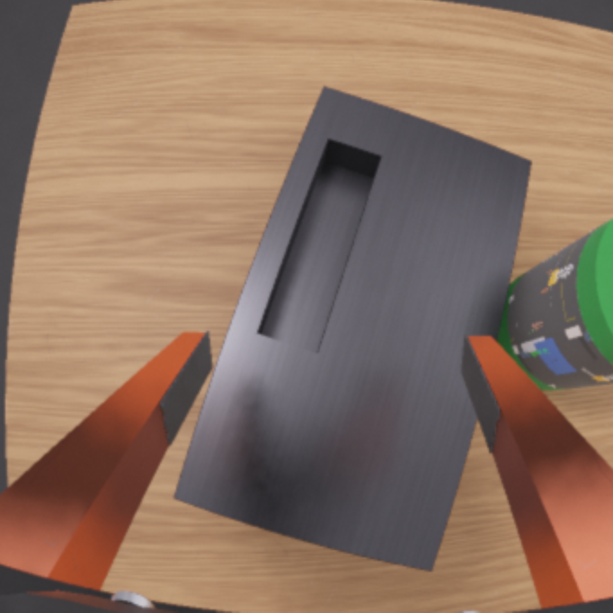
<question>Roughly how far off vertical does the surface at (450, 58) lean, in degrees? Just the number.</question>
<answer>90</answer>
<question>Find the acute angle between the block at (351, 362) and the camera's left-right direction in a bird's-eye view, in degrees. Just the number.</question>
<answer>72</answer>
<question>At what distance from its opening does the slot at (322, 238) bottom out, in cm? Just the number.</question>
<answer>2.3</answer>
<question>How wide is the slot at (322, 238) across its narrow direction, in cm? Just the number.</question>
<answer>2.5</answer>
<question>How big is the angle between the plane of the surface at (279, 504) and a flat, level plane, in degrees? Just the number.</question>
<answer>0</answer>
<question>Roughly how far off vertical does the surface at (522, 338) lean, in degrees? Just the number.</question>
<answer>0</answer>
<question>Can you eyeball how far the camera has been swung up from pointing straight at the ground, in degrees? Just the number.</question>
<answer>12</answer>
